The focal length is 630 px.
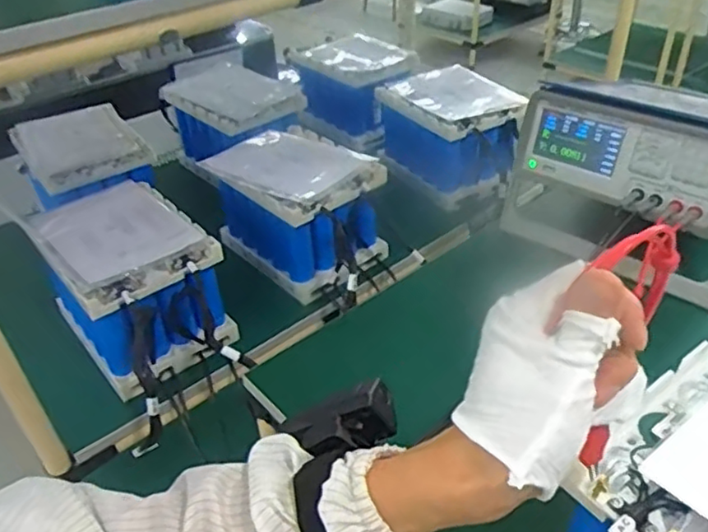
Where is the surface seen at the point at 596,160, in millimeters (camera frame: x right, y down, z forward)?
(269, -117, 694)

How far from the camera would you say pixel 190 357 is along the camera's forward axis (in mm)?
860

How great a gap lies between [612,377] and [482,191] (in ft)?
2.835

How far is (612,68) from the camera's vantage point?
1.201 m

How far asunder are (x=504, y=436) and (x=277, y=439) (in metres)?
0.148

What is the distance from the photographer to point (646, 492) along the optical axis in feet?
1.160

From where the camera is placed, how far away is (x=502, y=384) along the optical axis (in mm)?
295

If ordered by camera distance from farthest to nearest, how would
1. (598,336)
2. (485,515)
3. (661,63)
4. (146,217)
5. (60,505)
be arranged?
(661,63), (146,217), (60,505), (485,515), (598,336)

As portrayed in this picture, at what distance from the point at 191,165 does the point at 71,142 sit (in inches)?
9.65

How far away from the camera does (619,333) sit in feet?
0.934

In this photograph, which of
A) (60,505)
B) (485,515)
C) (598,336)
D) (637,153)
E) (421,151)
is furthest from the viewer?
(421,151)

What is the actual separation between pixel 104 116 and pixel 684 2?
222.9 cm

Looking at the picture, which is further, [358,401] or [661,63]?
[661,63]

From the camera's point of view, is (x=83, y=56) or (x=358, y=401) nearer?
(x=358, y=401)

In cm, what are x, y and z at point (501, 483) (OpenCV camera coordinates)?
(6.9, 10.1, 29.2)

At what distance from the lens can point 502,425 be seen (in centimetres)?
29.0

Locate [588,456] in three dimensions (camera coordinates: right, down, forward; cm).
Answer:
(12.7, 10.3, 34.0)

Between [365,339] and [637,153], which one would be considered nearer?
[637,153]

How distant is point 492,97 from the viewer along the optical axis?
1107 millimetres

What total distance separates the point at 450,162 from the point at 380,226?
0.211m

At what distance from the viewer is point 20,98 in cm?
152.2

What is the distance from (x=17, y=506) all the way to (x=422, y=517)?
0.765ft

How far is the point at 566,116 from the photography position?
0.698 m
